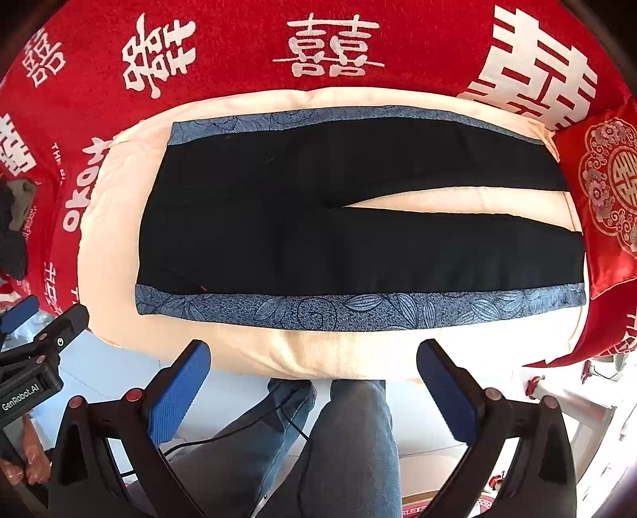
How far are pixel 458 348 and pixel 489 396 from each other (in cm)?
26.6

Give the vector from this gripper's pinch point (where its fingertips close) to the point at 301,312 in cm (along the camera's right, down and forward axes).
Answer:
(-1.5, 1.7, 15.7)

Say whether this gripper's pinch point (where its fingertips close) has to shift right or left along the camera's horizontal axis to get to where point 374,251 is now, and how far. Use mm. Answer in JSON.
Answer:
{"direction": "right", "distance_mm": 70}

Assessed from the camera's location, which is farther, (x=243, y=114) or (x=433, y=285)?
(x=243, y=114)

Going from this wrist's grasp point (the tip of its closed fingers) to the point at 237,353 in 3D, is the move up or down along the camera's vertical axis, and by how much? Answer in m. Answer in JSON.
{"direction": "down", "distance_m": 0.086}

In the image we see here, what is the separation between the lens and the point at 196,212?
317mm

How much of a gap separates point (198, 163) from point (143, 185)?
0.131m

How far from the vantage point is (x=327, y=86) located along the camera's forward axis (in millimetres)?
357

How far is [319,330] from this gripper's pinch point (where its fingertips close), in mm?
161

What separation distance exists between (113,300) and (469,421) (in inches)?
19.64

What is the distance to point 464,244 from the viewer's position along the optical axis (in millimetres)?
266

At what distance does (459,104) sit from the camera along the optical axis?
32.3 centimetres

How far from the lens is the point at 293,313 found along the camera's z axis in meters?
0.287

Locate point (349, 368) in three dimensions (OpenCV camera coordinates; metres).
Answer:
(0.049, 0.138, 0.311)

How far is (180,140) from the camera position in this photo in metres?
0.348

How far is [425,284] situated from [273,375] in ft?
0.827

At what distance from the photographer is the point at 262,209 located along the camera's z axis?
314mm

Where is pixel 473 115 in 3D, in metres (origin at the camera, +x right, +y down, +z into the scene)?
(0.304, -0.288, 0.320)

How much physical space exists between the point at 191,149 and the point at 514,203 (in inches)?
21.61

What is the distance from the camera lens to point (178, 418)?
0.245 ft

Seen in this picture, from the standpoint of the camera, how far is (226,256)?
303 millimetres

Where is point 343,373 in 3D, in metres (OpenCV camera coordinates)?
(0.042, 0.147, 0.316)

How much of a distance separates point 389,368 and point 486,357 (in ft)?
0.515
